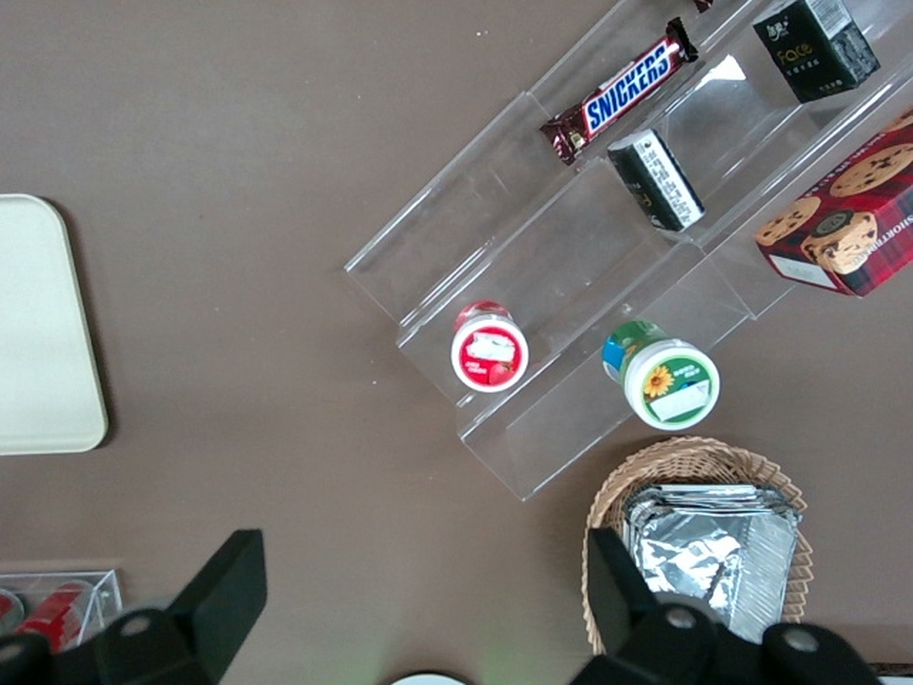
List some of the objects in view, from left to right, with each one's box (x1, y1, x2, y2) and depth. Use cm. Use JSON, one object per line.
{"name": "white plastic tray", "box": [0, 194, 107, 455], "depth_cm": 57.5}
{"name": "clear plastic bin", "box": [0, 569, 123, 648], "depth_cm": 62.0}
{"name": "red soda can", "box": [16, 581, 93, 654], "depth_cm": 58.0}
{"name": "clear plastic tiered tray", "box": [345, 0, 913, 499], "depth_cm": 46.4}
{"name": "clear plastic bin", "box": [347, 0, 766, 325], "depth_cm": 52.8}
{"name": "white jar red label", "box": [451, 303, 528, 392], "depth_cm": 39.3}
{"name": "chocolate bar", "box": [541, 17, 698, 166], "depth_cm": 47.7}
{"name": "wicker basket", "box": [582, 437, 813, 654], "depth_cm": 58.7}
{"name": "white jar green label", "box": [603, 321, 719, 430], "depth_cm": 33.4}
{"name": "chocolate bar", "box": [608, 130, 705, 231], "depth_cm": 39.1}
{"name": "silver foil packet", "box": [623, 484, 800, 644], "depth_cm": 54.9}
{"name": "small black box", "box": [753, 0, 880, 103], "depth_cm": 37.4}
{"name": "red cookie box", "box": [755, 110, 913, 295], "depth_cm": 31.3}

